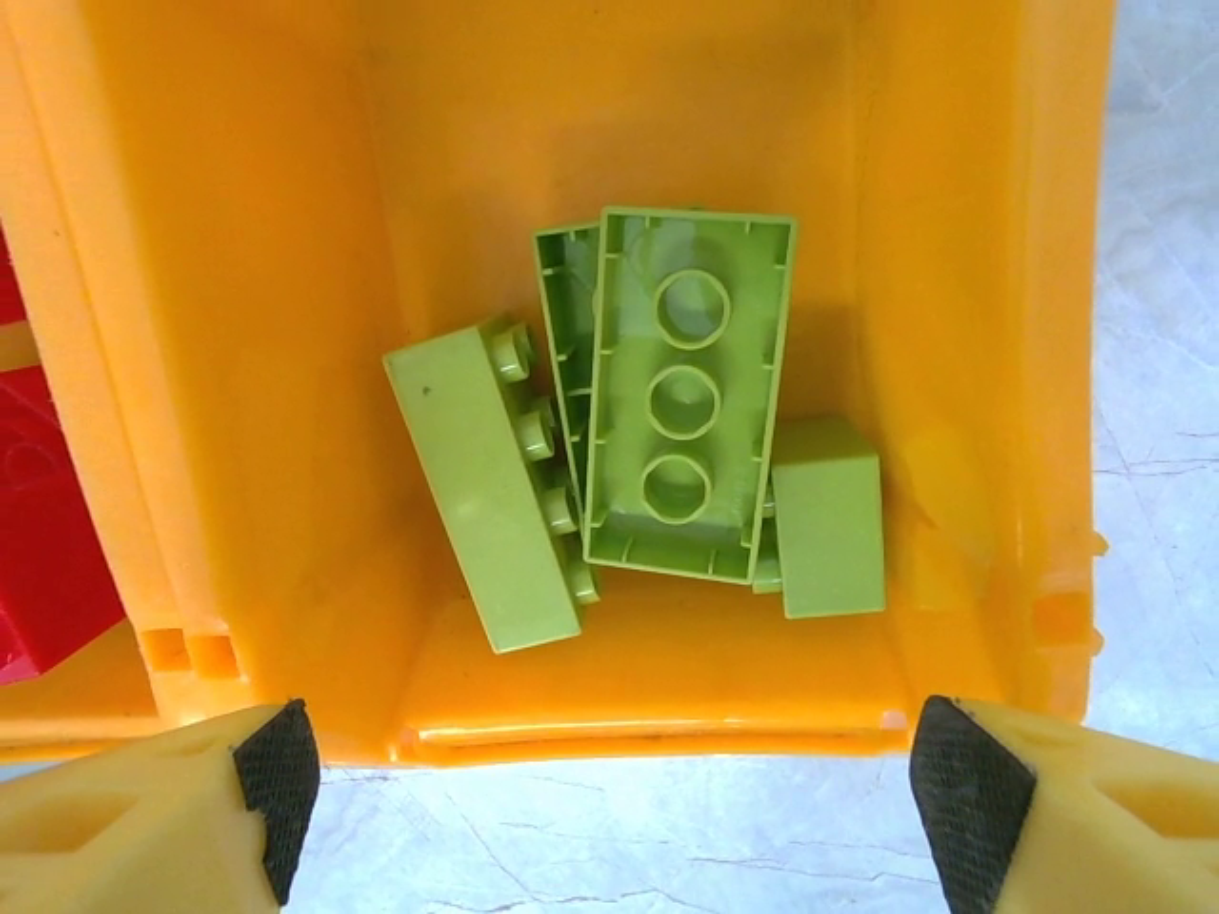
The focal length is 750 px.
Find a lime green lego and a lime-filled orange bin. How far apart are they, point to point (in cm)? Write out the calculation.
Lime green lego: pixel (480, 429), depth ≈ 13.8 cm
Lime-filled orange bin: pixel (263, 195), depth ≈ 11.7 cm
Offset in the image plane ≈ 4.8 cm
Depth offset = 13.8 − 11.7 = 2.1 cm
Straight-line distance = √(offset in the image plane² + depth offset²) = √(4.8² + 2.1²) = 5.2 cm
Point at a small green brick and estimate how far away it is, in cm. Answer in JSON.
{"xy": [827, 467], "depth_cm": 13.5}
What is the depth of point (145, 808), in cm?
6.5
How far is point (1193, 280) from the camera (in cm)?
14.9
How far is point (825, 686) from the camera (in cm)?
14.0
